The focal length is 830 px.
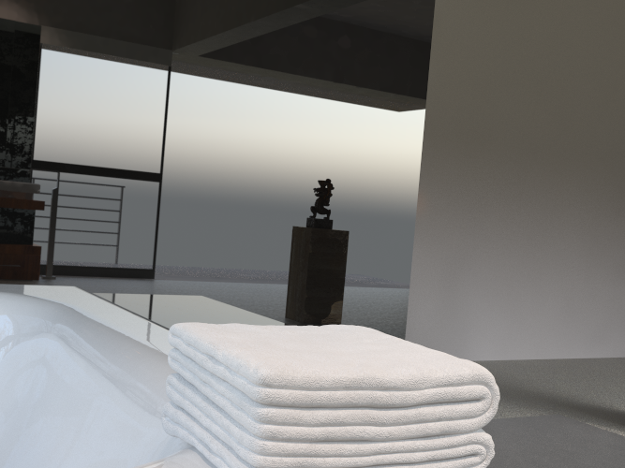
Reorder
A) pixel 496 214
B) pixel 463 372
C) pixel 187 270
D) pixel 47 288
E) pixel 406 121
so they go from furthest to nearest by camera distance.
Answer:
pixel 496 214, pixel 406 121, pixel 187 270, pixel 47 288, pixel 463 372

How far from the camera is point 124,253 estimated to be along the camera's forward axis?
389 centimetres

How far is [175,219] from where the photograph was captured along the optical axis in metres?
3.99

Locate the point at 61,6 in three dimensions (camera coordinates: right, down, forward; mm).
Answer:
(-1078, -984, 3695)

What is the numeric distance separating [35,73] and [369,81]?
169 cm

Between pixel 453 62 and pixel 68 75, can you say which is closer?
pixel 68 75

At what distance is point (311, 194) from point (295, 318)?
653 millimetres

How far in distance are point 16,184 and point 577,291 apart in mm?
3472

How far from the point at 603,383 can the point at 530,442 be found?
160cm

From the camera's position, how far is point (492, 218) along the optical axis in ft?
16.2

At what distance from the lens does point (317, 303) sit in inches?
173

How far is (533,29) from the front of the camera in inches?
197

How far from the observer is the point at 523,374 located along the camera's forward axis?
4.57 metres

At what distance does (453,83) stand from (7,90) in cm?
238

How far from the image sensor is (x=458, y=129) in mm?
4767

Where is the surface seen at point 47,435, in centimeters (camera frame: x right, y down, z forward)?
(-54, 41, 173)

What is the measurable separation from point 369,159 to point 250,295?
99 cm

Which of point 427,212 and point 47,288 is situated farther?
point 427,212

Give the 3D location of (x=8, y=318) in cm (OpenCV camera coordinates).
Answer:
(-78, 22, 221)

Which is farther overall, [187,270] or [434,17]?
[434,17]

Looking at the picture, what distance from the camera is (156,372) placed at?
1.45 meters

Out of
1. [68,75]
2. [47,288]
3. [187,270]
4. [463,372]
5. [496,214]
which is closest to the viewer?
[463,372]

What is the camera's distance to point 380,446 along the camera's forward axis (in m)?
0.87
